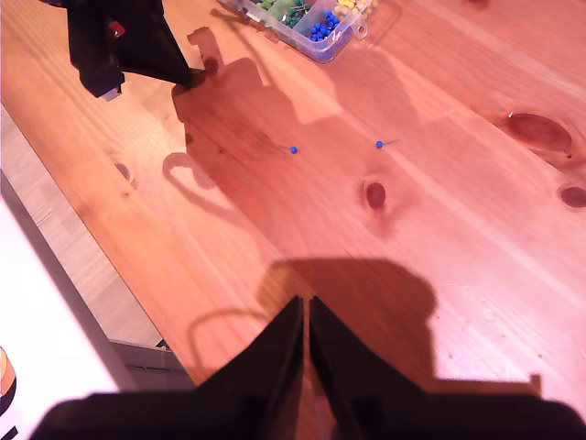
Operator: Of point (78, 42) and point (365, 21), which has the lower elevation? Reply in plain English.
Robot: Of point (78, 42) and point (365, 21), point (365, 21) is lower.
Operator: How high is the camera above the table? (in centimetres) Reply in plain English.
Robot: The camera is 23.0 cm above the table.
